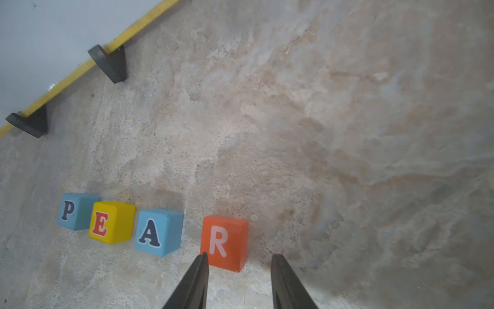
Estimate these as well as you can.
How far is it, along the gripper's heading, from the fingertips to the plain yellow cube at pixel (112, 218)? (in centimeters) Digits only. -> 5
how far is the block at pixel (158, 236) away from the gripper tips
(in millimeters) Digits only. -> 73
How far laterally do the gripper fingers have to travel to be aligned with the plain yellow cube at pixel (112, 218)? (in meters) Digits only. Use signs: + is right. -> -0.11
